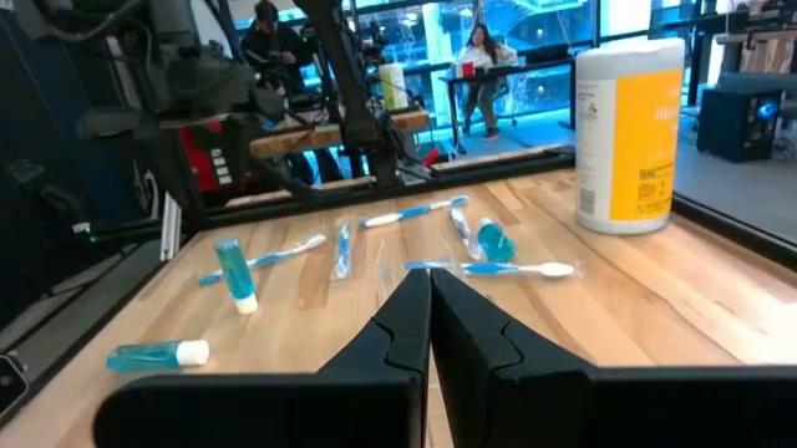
What move in the plane perpendicular to the gripper's axis makes the tool tip face the white cap at pixel x=192, y=355 head-on in inches? No need to be exact. Return JSON. Positive means right and down.
Answer: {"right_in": -8, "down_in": 8}
